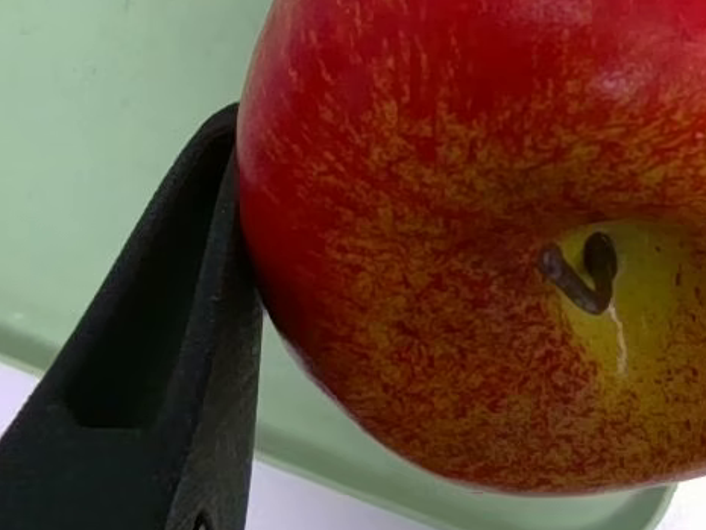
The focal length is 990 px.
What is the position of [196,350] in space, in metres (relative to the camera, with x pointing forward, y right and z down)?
(0.086, -0.013, 0.007)

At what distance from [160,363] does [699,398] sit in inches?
2.00

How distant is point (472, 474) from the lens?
0.343ft

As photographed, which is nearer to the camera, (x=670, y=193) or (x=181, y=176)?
(x=670, y=193)

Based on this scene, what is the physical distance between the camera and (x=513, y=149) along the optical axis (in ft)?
0.26

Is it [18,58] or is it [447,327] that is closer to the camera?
[447,327]

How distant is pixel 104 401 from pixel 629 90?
5.0 cm

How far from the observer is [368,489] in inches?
12.96

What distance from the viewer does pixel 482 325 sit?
0.301 feet

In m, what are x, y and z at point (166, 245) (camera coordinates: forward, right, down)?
(0.098, -0.017, -0.002)

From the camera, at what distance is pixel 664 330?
9.2 centimetres

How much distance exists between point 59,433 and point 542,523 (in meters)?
0.27

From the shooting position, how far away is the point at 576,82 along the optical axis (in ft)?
0.24

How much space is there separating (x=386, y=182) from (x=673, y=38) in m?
0.03

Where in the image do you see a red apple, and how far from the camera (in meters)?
[597,132], 0.076 meters

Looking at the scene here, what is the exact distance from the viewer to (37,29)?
1.120 ft

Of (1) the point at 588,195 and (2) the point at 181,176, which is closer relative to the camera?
(1) the point at 588,195

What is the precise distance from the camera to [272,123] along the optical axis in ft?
0.29
